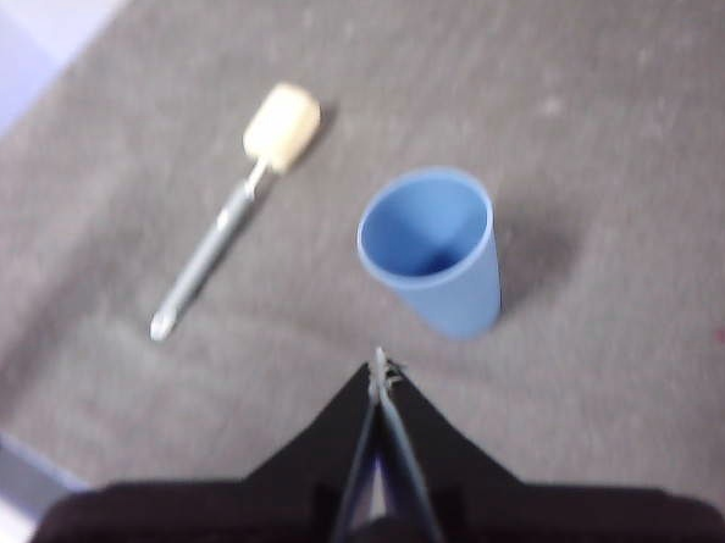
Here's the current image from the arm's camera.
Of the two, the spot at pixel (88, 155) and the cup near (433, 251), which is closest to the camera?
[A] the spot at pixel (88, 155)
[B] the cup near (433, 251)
[B]
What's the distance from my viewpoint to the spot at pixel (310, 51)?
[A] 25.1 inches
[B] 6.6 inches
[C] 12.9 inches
[A]
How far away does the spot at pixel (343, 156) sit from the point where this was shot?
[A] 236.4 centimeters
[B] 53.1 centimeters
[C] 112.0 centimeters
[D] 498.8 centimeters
[B]
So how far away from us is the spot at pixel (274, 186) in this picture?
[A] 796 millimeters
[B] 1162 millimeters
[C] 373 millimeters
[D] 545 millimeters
[D]
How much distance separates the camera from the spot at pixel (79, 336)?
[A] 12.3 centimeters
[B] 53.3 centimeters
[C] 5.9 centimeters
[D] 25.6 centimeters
[B]
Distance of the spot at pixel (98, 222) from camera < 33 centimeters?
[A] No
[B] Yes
[A]
